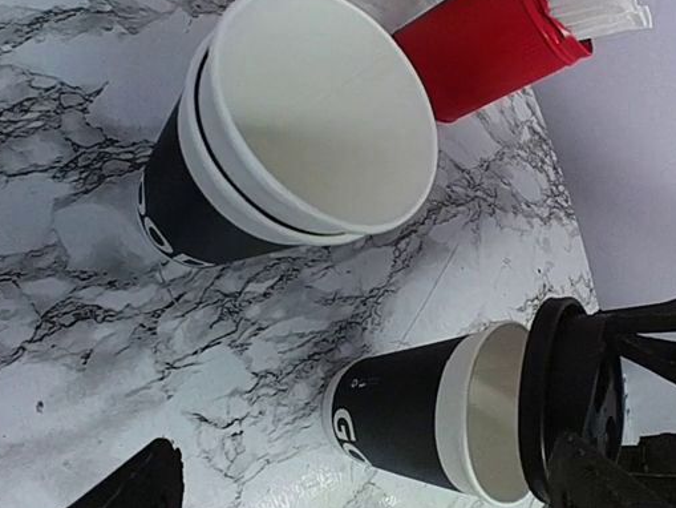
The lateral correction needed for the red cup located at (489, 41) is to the right.
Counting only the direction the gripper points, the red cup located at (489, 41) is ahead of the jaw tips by 29 cm.
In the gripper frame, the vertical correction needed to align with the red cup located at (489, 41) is 9 cm up.
